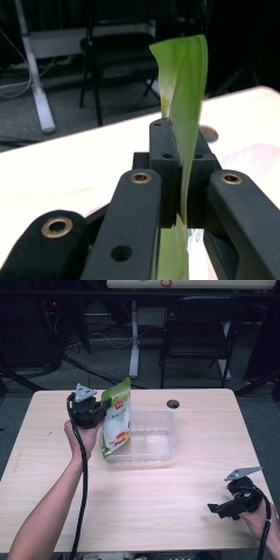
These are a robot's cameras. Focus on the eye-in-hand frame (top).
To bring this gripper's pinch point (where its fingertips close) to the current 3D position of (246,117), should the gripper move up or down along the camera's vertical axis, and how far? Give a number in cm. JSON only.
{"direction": "up", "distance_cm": 4.5}

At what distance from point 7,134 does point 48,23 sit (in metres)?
0.703

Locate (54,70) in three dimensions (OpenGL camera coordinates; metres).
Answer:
(-0.636, 0.518, -1.923)

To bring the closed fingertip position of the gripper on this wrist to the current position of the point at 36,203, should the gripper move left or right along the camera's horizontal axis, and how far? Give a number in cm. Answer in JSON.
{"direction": "left", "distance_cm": 14.0}

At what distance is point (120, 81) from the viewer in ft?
3.610

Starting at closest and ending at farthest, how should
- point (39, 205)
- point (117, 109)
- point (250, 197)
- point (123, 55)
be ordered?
point (250, 197)
point (39, 205)
point (123, 55)
point (117, 109)

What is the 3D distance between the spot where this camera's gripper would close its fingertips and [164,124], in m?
0.013

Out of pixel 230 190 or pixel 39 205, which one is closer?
pixel 230 190

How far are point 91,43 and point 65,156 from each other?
82.5cm

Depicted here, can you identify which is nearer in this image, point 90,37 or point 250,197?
point 250,197

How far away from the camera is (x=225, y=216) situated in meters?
0.065

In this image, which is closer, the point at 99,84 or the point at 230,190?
the point at 230,190

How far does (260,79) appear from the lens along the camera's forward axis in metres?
1.222

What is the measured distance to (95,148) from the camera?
38.8cm

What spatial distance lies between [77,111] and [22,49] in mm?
694

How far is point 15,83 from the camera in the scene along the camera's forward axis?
1.776 metres

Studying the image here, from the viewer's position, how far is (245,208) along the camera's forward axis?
0.204 ft

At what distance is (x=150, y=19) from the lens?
39.84 inches

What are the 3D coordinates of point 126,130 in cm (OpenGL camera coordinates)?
(-2.2, 1.7, -42.6)

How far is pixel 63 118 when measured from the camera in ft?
4.897

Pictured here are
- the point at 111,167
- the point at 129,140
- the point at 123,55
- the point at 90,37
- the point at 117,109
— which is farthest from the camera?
the point at 117,109

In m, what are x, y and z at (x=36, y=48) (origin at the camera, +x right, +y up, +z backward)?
(-0.577, 0.514, -1.449)

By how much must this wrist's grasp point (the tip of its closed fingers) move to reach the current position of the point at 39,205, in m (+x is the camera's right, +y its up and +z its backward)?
(-0.136, -0.077, -0.198)

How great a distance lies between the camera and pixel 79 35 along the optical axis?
1.500m

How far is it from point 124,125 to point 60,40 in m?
1.241

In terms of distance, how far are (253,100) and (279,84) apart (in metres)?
0.747
